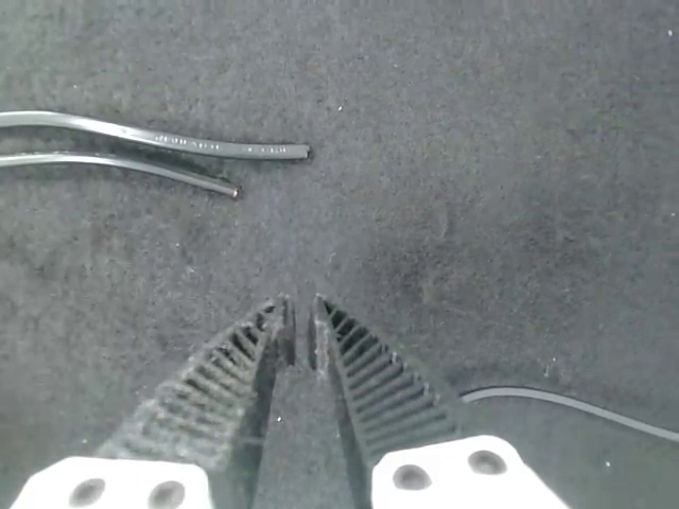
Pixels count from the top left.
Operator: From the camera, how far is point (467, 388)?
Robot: 15.8 centimeters
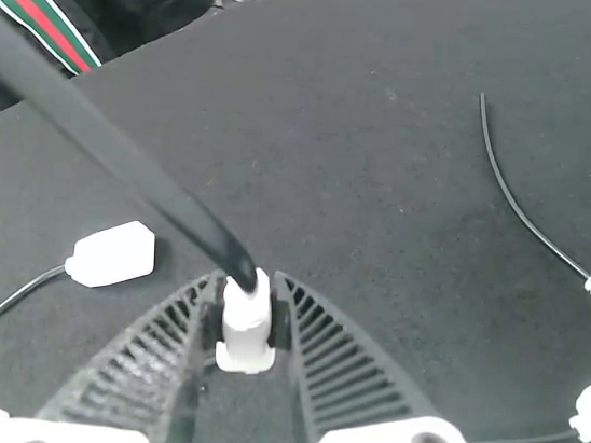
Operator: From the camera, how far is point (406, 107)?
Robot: 30.6 centimeters
